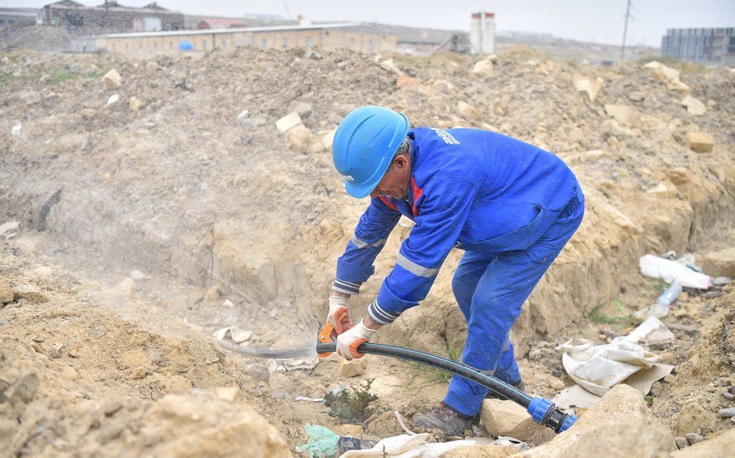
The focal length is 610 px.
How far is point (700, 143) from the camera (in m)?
7.555
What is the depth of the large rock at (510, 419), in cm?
338.3
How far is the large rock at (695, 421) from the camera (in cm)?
266.6
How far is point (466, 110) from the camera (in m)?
6.578
